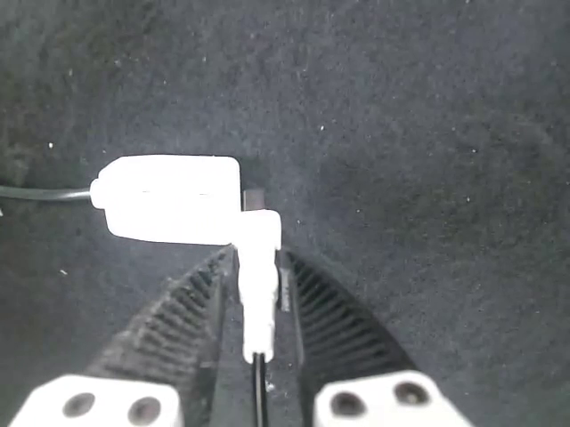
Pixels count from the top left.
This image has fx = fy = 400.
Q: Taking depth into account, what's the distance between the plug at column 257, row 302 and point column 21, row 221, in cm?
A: 11.7 cm.
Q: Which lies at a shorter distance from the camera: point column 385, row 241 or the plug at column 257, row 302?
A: The plug at column 257, row 302.
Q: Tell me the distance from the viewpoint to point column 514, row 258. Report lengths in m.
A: 0.170 m.
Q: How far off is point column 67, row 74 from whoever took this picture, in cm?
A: 14.7 cm.
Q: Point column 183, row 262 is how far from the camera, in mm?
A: 177 mm.
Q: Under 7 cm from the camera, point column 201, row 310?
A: No.
